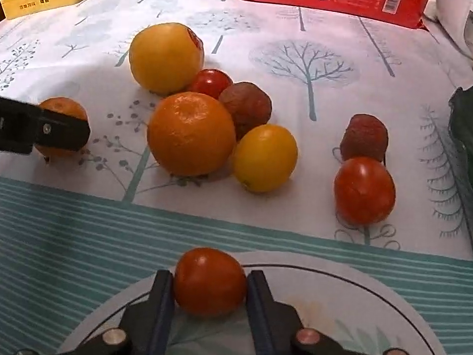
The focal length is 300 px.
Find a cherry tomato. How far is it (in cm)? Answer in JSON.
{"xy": [209, 287], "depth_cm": 10.8}
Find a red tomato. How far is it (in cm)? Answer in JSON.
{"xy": [363, 182], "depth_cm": 13.0}
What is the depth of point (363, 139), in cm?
14.9
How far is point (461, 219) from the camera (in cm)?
14.2
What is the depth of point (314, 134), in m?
0.183
